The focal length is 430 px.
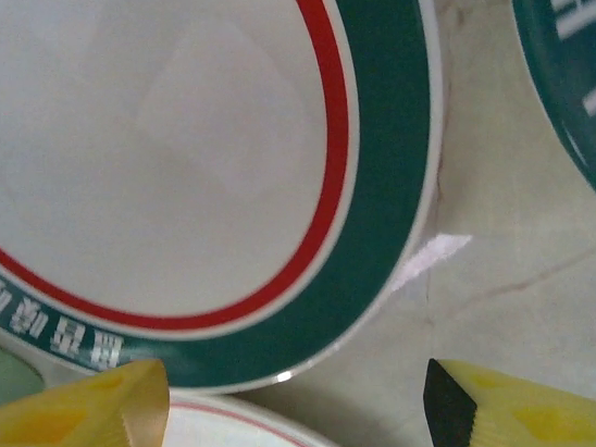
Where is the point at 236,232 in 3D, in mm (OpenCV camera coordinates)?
(-18, 3, 127)

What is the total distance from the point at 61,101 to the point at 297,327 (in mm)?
90

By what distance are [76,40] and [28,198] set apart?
55 mm

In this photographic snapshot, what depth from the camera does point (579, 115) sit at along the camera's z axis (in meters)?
0.075

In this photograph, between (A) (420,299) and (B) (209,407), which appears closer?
(A) (420,299)

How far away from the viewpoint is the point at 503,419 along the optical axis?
0.066 meters

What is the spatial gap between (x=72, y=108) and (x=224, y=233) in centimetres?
5.4

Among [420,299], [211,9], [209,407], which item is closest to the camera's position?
[211,9]

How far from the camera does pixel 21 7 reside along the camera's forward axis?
0.330 feet

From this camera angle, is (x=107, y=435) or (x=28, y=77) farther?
(x=28, y=77)

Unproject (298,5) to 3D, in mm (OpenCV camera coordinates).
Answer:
(0, -47, 92)

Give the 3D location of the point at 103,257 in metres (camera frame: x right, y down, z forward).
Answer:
(-0.063, 0.011, 0.137)

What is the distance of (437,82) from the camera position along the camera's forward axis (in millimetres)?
84

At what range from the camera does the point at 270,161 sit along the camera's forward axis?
0.113 metres

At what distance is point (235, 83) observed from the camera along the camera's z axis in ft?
0.341

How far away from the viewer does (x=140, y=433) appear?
79 mm

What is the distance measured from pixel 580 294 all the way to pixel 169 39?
4.80 inches

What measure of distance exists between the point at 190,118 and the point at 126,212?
3.8 centimetres

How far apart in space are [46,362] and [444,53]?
202 millimetres

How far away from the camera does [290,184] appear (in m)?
0.115

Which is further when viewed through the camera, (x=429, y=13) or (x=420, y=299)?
(x=420, y=299)

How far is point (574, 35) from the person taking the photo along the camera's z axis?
7.1 centimetres

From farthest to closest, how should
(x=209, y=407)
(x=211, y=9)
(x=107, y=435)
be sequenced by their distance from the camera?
(x=209, y=407)
(x=211, y=9)
(x=107, y=435)
